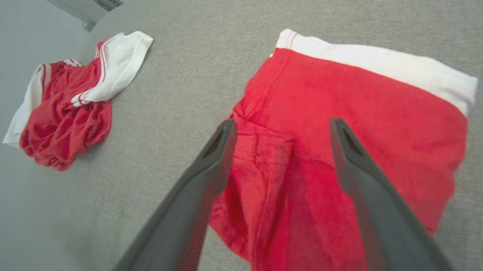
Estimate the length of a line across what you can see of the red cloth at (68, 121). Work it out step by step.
Physical span ≈ 16.1 cm
Endpoints: (54, 168), (85, 66)
Apparent span = √((85 − 54)² + (168 − 66)²) = 107 px
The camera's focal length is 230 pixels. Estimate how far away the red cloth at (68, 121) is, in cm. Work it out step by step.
Distance = focal length × physical span ÷ apparent span = 230 × 16.1 ÷ 107 = 34.6 cm
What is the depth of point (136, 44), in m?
0.333
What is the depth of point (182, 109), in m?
0.269
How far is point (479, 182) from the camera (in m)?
0.140
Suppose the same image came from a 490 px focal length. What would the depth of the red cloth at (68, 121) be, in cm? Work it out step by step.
Distance = focal length × physical span ÷ apparent span = 490 × 16.1 ÷ 107 = 73.7 cm
